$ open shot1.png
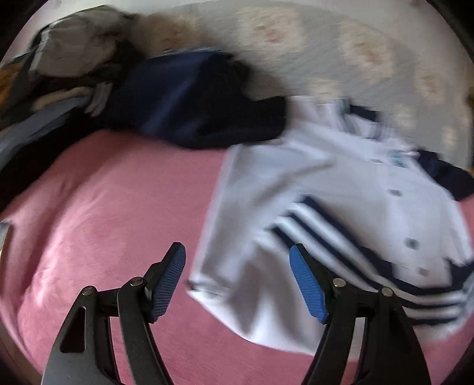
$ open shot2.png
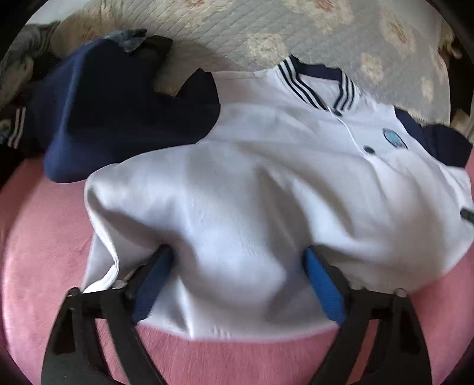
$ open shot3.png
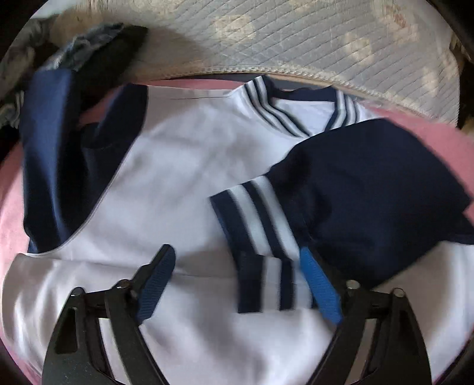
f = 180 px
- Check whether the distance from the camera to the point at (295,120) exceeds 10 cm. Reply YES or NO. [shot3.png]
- YES
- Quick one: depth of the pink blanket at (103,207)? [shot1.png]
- Maybe 19.7 cm.
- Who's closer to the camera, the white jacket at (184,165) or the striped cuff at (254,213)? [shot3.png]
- the striped cuff
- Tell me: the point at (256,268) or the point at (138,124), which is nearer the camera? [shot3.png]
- It looks like the point at (256,268) is nearer.
